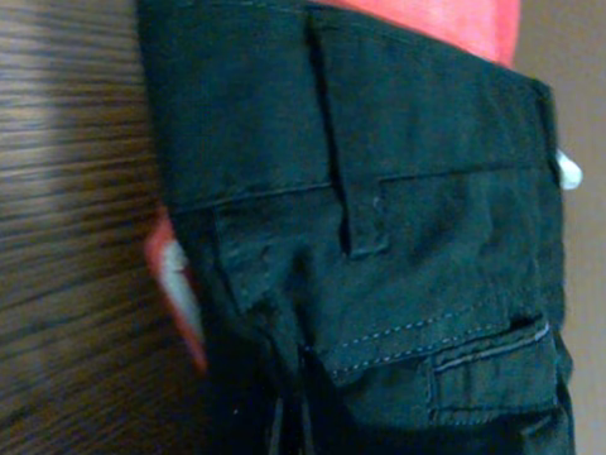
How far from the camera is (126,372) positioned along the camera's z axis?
0.295 feet

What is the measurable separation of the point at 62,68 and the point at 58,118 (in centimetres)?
1.1

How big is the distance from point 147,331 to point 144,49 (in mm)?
68

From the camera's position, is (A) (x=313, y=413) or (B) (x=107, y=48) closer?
(A) (x=313, y=413)

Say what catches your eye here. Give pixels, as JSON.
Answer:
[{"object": "fabric", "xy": [296, 424]}, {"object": "pocket", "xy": [495, 377]}]

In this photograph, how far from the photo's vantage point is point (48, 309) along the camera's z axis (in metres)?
0.08

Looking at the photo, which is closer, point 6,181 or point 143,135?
point 6,181

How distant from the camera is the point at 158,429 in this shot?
9.4 centimetres

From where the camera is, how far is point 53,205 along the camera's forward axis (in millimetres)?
82

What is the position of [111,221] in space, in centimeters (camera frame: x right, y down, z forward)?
(-4.3, -0.1, 9.1)

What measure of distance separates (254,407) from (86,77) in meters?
0.08

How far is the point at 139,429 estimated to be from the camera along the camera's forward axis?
91mm

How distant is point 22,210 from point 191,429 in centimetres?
6.3

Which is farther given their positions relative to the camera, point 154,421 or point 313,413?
point 154,421

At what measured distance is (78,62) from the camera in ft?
0.29

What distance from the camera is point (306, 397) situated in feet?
0.23

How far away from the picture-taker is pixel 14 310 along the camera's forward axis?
0.07 meters

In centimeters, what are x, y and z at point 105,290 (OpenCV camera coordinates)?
(-4.3, 1.4, 8.8)
